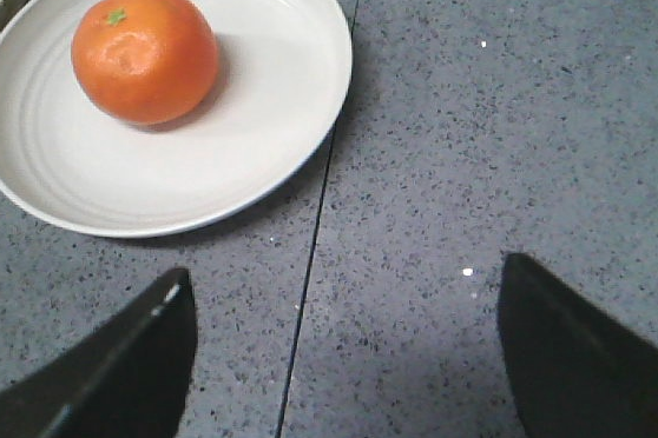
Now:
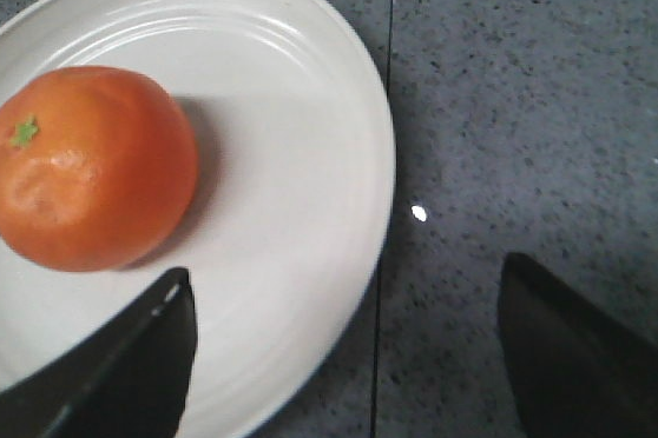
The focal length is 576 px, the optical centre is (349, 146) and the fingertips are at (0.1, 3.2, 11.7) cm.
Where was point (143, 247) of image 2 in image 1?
[178, 108]
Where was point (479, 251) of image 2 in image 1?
[397, 141]
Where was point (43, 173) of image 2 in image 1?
[127, 41]
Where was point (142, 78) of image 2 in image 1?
[192, 3]
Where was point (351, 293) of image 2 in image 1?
[310, 146]
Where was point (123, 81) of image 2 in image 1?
[181, 0]
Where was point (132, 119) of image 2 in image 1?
[186, 20]
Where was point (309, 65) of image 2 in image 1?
[299, 20]
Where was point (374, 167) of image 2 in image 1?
[336, 80]
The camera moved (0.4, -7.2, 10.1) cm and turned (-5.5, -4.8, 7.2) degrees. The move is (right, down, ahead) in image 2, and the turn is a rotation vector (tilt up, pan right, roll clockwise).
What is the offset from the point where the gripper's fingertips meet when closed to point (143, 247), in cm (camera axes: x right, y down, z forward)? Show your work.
In image 1: (178, 108)
Lens distortion: small
Without the rotation = (178, 108) rotated by (5.5, 4.8, -7.2) degrees = (221, 72)
Shift in y = 72 - 247 = -175 px
Pixels from centre = 72 - 146 = -74 px
Depth = (focal length * move down - pixels from centre * move ahead) / shift = (576 * (-7.2) - (-74) * 10.1) / (-175) = (-4147.2 - (-747.4)) / (-175) = -3399.8 / (-175) = 19.4 cm
Right of the camera = (x - centre x) * depth / focal length = (143 - 349) * 19.4 / 576 = -6.9 cm
Down from the camera = (y - centre y) * depth / focal length = (247 - 146) * 19.4 / 576 = 3.4 cm
From the fingertips = (right, down, depth) - fingertips = (-6.9, 3.4, 19.4) - (0.1, 3.2, 11.7) = (-7.0, 0.2, 7.7) cm
Would the fingertips close on that exact spot? no
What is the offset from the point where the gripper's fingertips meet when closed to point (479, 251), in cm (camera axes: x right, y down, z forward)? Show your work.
In image 1: (397, 141)
Lens distortion: small
Without the rotation = (397, 141) rotated by (5.5, 4.8, -7.2) degrees = (442, 76)
Shift in y = 76 - 251 = -175 px
Pixels from centre = 76 - 146 = -70 px
Depth = (focal length * move down - pixels from centre * move ahead) / shift = (576 * (-7.2) - (-70) * 10.1) / (-175) = (-4147.2 - (-707)) / (-175) = -3440.2 / (-175) = 19.7 cm
Right of the camera = (x - centre x) * depth / focal length = (479 - 349) * 19.7 / 576 = 4.4 cm
Down from the camera = (y - centre y) * depth / focal length = (251 - 146) * 19.7 / 576 = 3.6 cm
From the fingertips = (right, down, depth) - fingertips = (4.4, 3.6, 19.7) - (0.1, 3.2, 11.7) = (4.3, 0.4, 8.0) cm
Would the fingertips close on that exact spot? no
